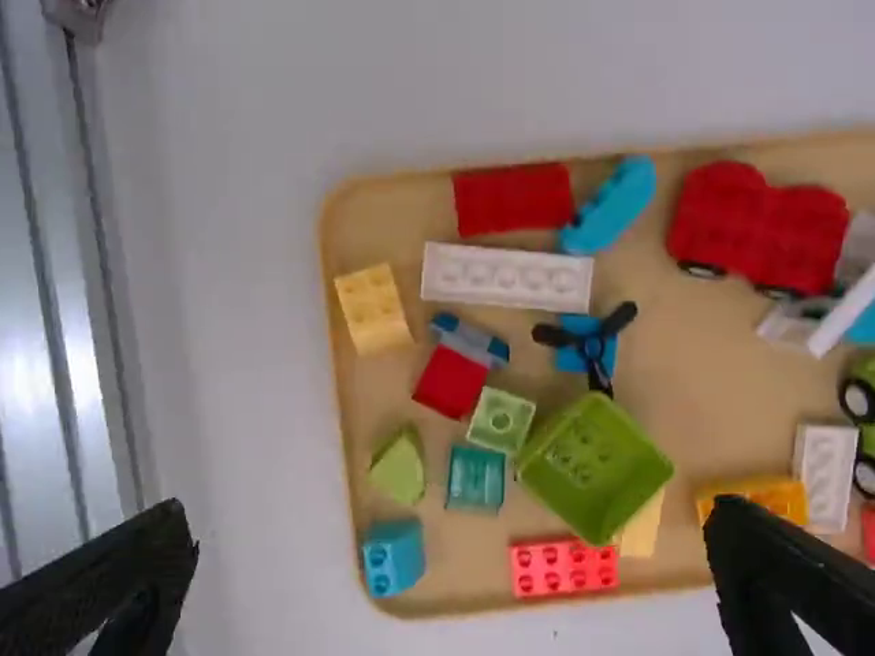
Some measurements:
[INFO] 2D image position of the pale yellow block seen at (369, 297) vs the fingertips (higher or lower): higher
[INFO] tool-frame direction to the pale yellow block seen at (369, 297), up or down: down
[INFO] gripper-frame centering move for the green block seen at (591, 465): right: 8.0 cm, down: 12.9 cm
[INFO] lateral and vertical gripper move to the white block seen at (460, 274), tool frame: right: 0.6 cm, down: 3.2 cm
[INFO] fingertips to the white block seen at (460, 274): 22.3 cm
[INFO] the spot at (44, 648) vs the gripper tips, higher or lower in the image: lower
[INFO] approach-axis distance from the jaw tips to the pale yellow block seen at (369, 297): 20.8 cm
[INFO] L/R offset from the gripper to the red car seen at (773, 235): right: 18.0 cm
